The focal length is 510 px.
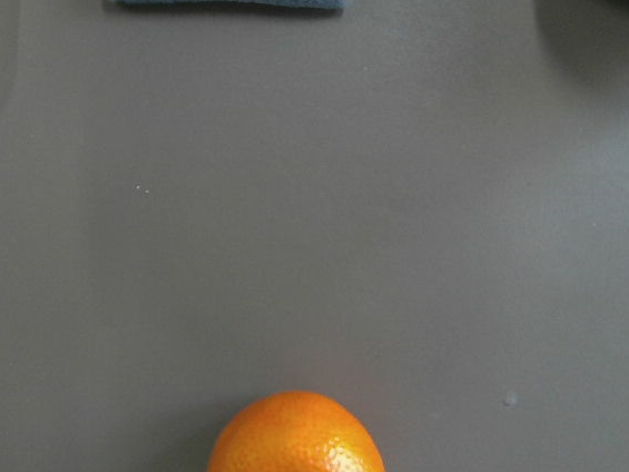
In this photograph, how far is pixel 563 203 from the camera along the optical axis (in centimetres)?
24.8

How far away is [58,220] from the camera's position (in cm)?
25.6

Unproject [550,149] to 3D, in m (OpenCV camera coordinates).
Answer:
(0.115, -0.042, 0.250)

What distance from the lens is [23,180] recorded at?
257mm

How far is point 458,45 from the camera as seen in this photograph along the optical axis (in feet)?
0.838

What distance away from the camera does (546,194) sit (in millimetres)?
249

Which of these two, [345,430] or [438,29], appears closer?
[345,430]

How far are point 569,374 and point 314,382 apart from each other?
0.119 metres

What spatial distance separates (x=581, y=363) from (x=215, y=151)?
20.2 cm

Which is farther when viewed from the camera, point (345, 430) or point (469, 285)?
point (469, 285)

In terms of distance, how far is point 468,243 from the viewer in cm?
24.9

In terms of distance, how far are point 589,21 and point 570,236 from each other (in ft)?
0.355

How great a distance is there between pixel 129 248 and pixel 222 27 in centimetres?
12.1

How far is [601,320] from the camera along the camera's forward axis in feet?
0.801

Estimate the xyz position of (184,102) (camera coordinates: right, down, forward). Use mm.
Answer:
(-66, -67, 258)

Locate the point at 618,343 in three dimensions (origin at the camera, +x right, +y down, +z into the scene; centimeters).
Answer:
(14.3, 5.0, 24.3)

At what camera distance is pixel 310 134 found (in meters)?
0.255

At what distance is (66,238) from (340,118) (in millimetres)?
148

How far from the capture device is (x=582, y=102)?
251mm

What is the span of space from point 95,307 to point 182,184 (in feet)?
0.241
